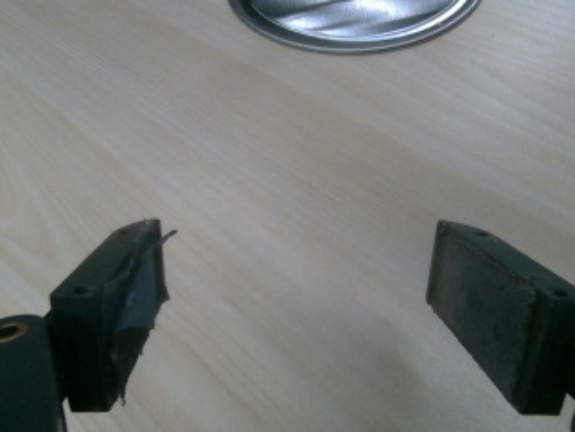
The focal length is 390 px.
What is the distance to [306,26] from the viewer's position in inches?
7.94

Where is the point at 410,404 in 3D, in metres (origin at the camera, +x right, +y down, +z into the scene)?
(0.037, 0.057, 0.120)

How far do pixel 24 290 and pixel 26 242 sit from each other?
0.021 m

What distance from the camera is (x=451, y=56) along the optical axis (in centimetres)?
19.0

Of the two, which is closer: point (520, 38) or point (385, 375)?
point (385, 375)

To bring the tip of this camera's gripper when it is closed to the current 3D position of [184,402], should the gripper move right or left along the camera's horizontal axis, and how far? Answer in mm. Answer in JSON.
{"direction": "left", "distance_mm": 34}

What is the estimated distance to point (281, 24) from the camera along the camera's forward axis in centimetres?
20.4

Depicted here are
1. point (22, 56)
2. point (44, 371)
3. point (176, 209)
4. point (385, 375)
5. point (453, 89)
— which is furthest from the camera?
point (22, 56)

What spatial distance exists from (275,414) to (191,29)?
194mm

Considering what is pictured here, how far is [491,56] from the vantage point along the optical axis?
7.45 inches

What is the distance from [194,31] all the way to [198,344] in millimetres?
167

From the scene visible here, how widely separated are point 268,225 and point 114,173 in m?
0.074

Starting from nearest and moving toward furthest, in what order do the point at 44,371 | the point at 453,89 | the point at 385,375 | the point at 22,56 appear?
the point at 44,371 < the point at 385,375 < the point at 453,89 < the point at 22,56

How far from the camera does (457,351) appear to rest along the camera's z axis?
0.127 m

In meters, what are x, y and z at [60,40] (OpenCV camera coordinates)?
(-0.130, -0.101, 0.214)

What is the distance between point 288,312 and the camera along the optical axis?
13.5cm

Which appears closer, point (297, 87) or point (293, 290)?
point (293, 290)

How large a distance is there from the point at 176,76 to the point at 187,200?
7.5 cm

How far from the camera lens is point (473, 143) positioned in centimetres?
16.6

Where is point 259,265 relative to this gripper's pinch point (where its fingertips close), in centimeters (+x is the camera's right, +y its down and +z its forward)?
(-1.1, 1.2, 3.1)

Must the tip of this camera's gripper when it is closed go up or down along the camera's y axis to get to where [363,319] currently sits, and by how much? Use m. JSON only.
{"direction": "down", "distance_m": 0.028}

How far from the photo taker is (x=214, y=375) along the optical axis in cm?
12.6

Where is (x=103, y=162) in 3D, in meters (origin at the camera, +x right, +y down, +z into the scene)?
(-0.083, -0.024, 0.170)

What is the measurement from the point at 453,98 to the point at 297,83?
7.0cm

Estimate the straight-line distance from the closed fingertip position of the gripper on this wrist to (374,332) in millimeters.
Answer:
46

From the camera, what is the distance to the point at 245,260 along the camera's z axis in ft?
0.475

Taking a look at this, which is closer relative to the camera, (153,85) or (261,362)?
(261,362)
